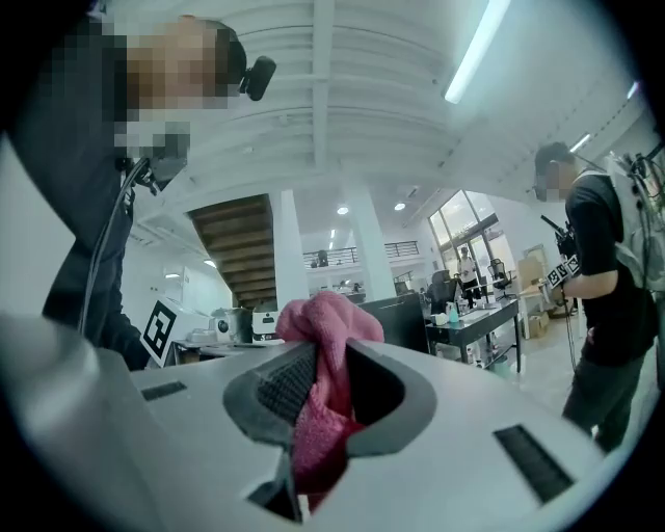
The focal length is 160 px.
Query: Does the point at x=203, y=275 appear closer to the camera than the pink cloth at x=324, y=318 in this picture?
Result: no
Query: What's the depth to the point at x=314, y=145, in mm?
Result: approx. 1401mm
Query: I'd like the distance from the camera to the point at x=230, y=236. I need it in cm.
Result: approx. 233.8cm
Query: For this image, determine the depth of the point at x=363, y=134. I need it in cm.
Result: approx. 148.2cm
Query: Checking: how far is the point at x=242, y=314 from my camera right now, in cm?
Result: approx. 231.7cm
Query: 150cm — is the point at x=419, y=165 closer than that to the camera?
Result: no
